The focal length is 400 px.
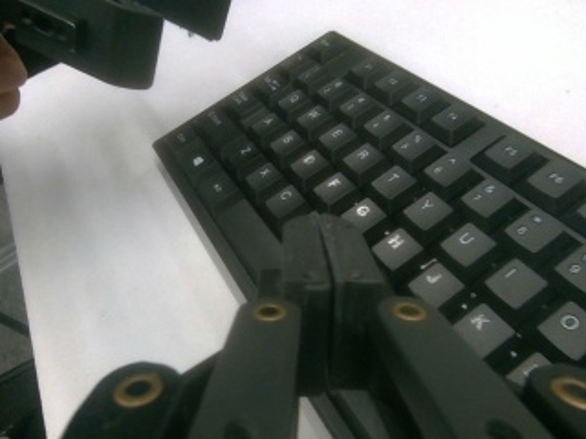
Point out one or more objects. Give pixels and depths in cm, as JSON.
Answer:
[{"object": "keyboard", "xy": [444, 183], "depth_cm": 15.3}, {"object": "space bar", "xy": [248, 235], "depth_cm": 16.6}]

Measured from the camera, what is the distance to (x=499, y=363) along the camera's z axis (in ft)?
0.378

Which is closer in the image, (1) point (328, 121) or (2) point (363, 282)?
(2) point (363, 282)

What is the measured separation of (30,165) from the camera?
260mm

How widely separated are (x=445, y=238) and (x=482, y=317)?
31 mm

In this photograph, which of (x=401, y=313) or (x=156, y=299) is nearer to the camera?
(x=401, y=313)

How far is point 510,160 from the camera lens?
15.2cm

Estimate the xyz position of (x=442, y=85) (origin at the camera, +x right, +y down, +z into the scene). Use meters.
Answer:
(0.082, -0.074, 0.220)

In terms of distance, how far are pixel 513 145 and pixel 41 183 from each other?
26.1cm

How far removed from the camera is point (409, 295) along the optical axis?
13.5 cm

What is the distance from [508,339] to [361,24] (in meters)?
0.229

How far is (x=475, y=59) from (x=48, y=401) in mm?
271

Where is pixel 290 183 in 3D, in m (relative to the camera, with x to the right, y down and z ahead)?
(-0.001, -0.016, 0.182)

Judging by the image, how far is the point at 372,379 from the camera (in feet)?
0.238

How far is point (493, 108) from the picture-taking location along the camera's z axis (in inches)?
7.92

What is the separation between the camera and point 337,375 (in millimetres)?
76

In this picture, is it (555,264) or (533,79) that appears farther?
(533,79)

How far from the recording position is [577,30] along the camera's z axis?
0.728 feet
